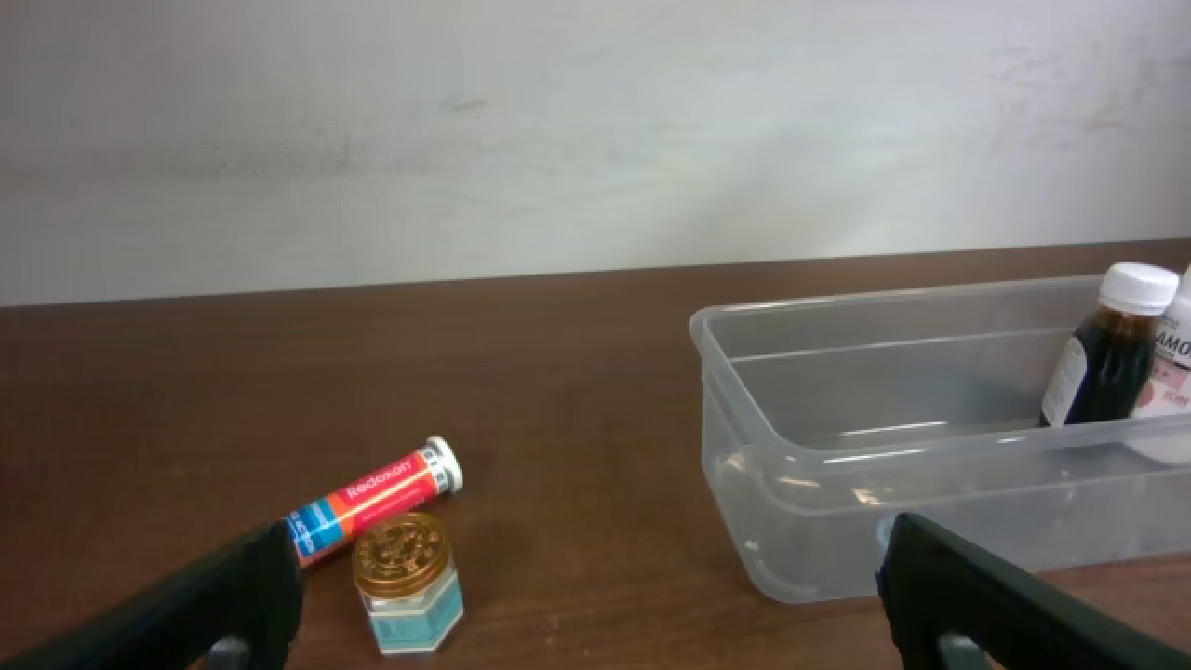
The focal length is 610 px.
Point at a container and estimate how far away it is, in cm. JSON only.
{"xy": [875, 389], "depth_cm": 37.0}
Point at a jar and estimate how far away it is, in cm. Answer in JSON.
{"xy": [402, 561], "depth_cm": 24.8}
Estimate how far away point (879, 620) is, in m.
0.273
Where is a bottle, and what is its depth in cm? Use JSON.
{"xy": [1102, 373], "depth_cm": 33.8}
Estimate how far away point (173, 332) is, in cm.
53.4
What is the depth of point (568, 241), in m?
0.613
